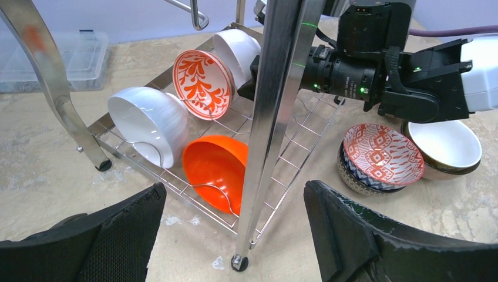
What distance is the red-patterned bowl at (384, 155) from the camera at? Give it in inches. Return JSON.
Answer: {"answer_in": 16.4}
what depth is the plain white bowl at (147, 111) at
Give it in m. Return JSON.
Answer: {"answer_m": 0.293}
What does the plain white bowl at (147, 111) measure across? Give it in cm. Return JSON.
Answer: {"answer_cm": 10.5}
